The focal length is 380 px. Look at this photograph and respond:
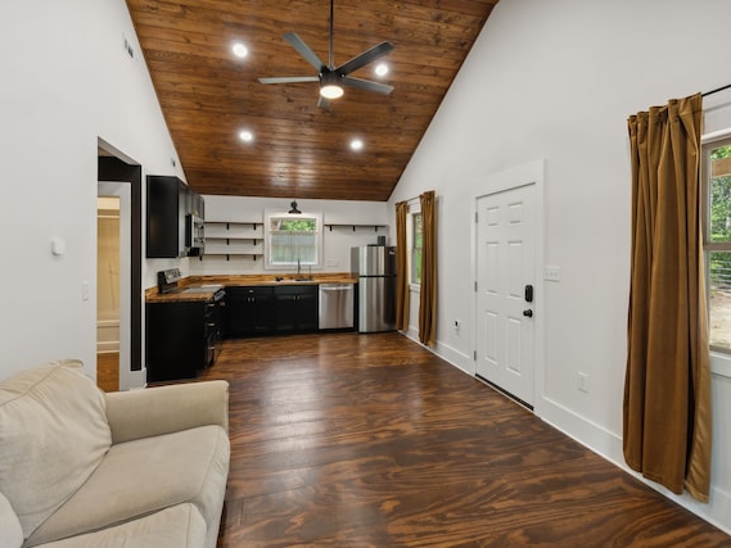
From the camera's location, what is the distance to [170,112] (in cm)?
457

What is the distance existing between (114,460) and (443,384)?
118 inches

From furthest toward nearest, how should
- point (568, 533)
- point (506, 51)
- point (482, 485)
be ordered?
point (506, 51)
point (482, 485)
point (568, 533)

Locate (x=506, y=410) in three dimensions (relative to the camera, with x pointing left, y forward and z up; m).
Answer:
(-1.23, 3.30, -1.18)

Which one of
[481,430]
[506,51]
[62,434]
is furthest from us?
[506,51]

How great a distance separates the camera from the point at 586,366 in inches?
107

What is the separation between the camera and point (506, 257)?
11.9 feet

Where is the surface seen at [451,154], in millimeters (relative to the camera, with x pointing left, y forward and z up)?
(-1047, 4631, 1455)

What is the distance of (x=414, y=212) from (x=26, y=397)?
5108 mm

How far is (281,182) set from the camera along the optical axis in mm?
6299

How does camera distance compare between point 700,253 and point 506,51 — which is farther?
point 506,51

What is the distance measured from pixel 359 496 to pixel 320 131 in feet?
14.4

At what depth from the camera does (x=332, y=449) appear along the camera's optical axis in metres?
2.62

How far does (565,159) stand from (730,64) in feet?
3.45

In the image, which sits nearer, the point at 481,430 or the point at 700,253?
the point at 700,253

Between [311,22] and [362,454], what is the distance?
3911 millimetres

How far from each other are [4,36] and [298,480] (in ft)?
8.79

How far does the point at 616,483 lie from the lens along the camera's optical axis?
2.26 m

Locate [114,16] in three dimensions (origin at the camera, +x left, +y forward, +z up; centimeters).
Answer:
(203, 309, 210)

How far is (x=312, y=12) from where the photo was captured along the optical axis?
3643mm

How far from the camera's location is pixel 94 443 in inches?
65.3

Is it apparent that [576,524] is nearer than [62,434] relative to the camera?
No

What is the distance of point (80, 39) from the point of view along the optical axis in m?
2.47
